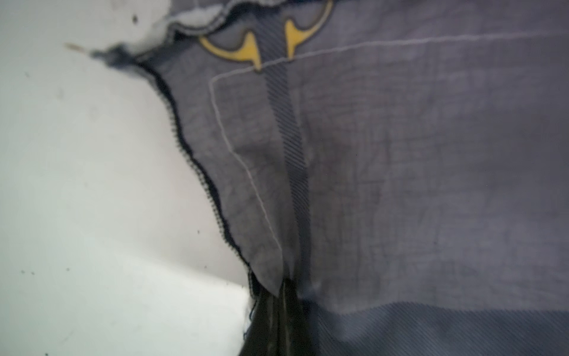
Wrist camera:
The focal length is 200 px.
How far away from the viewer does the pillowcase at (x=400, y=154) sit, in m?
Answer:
I'd estimate 0.07 metres.
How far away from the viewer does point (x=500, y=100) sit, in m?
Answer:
I'd estimate 0.06 metres.
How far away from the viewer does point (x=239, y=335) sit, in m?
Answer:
I'd estimate 0.11 metres.
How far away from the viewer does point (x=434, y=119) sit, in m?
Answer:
I'd estimate 0.06 metres.
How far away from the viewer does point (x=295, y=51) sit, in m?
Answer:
I'd estimate 0.06 metres.
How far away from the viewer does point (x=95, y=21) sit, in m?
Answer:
I'd estimate 0.07 metres.
